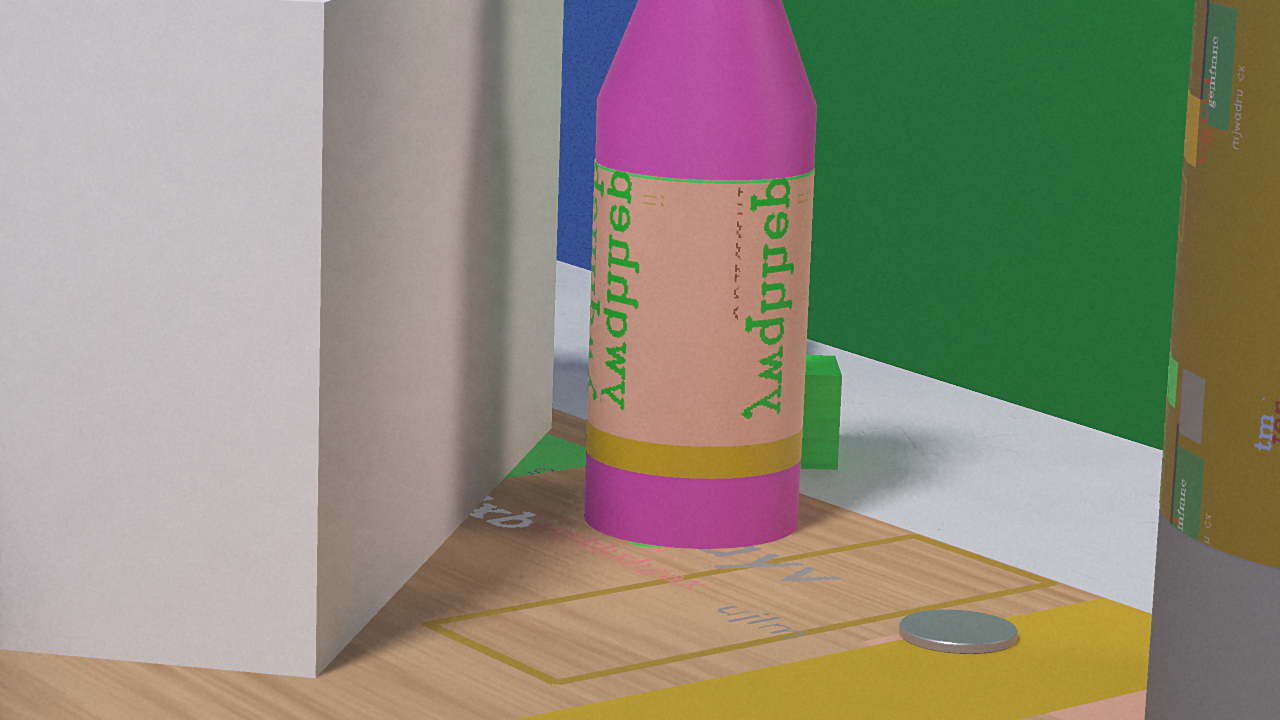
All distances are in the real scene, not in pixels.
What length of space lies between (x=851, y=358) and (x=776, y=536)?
7.50 inches

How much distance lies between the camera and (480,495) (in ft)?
2.24

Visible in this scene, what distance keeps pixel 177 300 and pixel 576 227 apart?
3174mm

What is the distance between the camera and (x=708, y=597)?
0.62m

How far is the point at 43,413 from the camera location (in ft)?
1.84

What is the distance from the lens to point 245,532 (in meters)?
0.56

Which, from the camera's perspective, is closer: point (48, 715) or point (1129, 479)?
point (48, 715)

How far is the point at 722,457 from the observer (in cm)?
65.1

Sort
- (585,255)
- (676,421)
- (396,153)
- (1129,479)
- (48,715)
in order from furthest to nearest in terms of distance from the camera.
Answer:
1. (585,255)
2. (1129,479)
3. (676,421)
4. (396,153)
5. (48,715)

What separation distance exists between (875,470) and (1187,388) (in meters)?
0.21

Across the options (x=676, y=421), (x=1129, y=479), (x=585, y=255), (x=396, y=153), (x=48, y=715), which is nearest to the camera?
(x=48, y=715)

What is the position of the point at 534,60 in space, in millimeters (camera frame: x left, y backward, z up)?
(24, -707, 67)

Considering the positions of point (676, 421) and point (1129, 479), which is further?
point (1129, 479)

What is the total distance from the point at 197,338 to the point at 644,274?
0.398 feet

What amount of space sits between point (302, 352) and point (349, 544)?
0.149 ft

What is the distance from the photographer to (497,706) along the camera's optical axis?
551 mm

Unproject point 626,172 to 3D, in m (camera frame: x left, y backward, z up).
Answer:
(0.003, -0.645, 0.038)

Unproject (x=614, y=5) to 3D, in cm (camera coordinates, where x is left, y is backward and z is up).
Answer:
(3.0, -368.9, 41.3)

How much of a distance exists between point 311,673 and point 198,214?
0.08m

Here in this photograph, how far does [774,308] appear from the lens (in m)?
0.65

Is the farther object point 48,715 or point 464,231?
point 464,231

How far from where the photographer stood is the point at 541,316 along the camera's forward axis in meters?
0.73

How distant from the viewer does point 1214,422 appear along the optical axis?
20.25 inches
